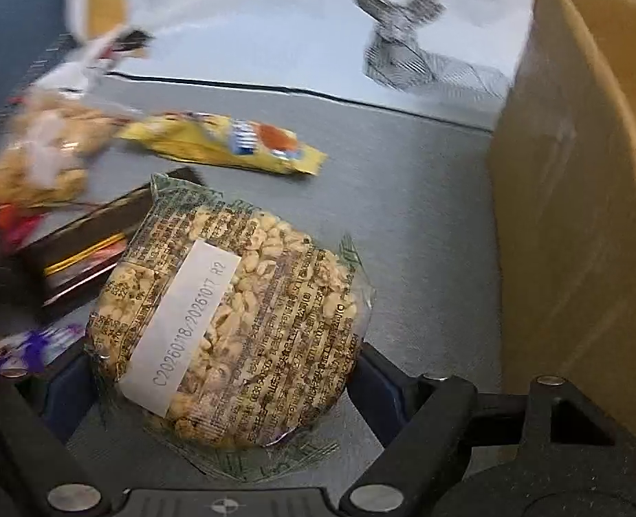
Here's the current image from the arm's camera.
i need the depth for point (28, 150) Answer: The distance between the lens and point (28, 150) is 247 mm.
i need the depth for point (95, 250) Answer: The distance between the lens and point (95, 250) is 239 mm.
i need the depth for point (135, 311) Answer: The distance between the lens and point (135, 311) is 116 mm.
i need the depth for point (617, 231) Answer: The distance between the lens and point (617, 231) is 140 mm.
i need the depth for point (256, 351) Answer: The distance between the lens and point (256, 351) is 117 mm.
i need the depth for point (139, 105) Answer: The distance between the lens and point (139, 105) is 332 mm.
